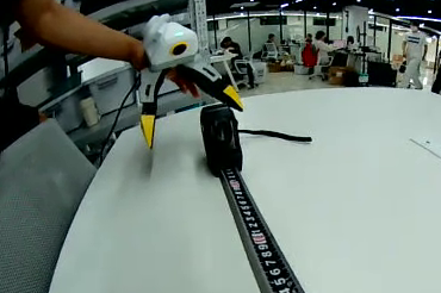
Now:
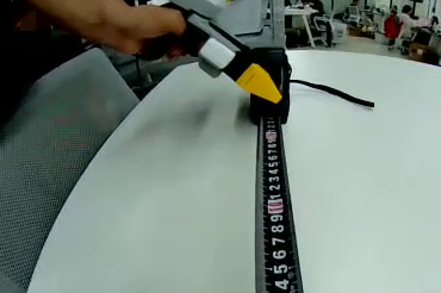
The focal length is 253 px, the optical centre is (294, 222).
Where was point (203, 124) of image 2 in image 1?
[167, 181]
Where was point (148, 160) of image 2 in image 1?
[126, 221]
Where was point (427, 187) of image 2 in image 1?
[371, 195]
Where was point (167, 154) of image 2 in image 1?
[143, 214]
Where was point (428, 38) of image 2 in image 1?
[345, 59]
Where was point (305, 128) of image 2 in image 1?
[258, 171]
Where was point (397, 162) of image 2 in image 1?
[342, 182]
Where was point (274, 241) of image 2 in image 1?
[267, 263]
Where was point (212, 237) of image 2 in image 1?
[210, 274]
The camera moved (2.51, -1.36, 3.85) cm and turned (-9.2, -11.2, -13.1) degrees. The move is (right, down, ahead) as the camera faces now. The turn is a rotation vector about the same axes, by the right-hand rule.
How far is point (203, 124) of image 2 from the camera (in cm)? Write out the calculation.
Match in image 1: (167, 181)
Lens distortion: too large to triangulate
Depth ≈ 29.0 cm
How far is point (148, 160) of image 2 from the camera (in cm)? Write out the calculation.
Match in image 1: (126, 221)
Lens distortion: too large to triangulate
Depth ≈ 24.5 cm
